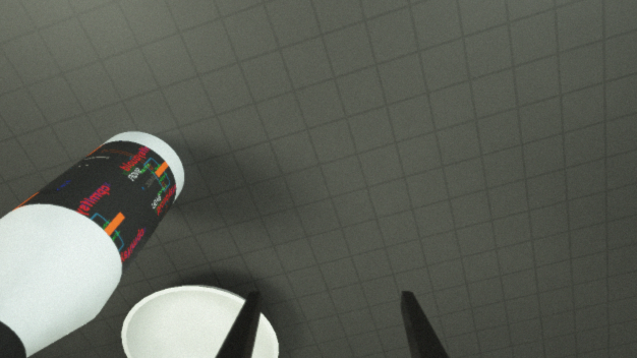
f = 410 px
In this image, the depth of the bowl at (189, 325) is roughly eleven inches.
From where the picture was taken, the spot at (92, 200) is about six inches away.
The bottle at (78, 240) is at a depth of six inches.
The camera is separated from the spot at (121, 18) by eight inches.
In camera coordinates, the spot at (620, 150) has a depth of nine inches.
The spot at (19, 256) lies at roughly five inches from the camera.
